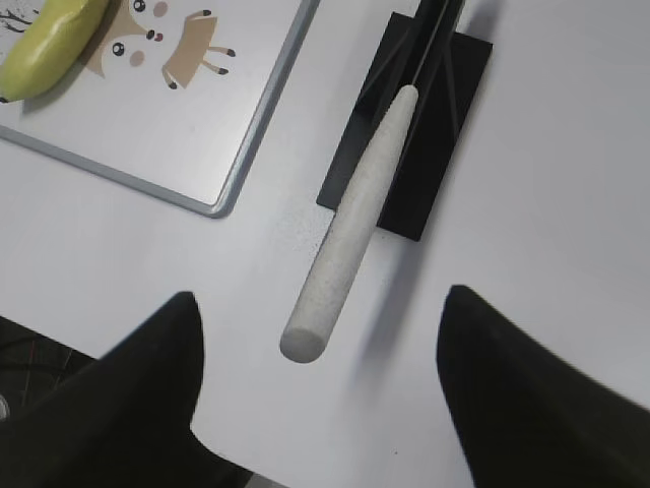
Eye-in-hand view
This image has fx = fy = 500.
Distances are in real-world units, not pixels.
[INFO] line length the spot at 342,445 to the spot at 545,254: 0.190 metres.
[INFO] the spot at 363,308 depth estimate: 0.349 metres.
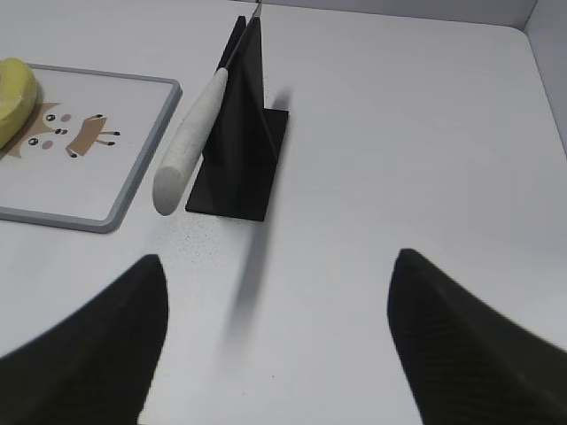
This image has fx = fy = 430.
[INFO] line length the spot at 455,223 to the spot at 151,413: 0.308 metres.
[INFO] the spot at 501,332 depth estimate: 0.078 metres.
